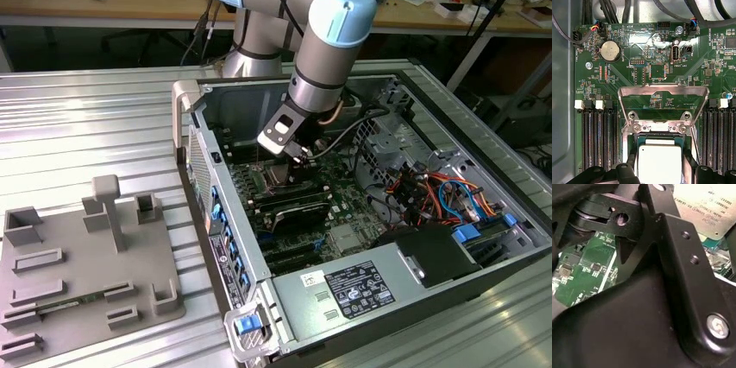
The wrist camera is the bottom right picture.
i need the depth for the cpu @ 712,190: 13.1 centimeters
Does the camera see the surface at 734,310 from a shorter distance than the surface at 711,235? Yes
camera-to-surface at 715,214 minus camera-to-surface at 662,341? 7.3 centimeters
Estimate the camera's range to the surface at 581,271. 18.9 centimeters
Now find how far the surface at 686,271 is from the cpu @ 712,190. 7.2 centimeters
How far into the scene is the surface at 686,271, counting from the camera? 7.7 centimeters
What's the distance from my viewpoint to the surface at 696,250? 8.6 centimeters
